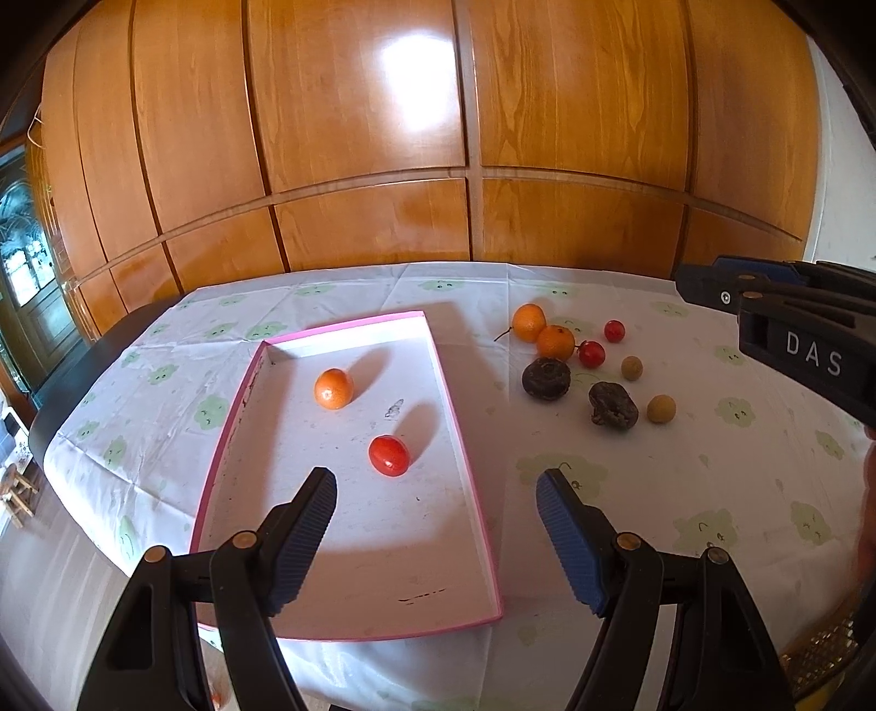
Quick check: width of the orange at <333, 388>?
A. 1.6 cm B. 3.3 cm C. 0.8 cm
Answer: B
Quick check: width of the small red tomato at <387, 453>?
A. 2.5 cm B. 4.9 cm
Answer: A
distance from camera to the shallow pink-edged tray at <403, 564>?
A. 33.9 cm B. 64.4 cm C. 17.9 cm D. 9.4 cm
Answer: C
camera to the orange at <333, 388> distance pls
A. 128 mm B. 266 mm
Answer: B
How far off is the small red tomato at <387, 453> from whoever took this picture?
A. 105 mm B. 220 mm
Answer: B
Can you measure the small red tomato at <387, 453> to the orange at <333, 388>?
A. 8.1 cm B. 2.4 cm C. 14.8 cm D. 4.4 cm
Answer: A
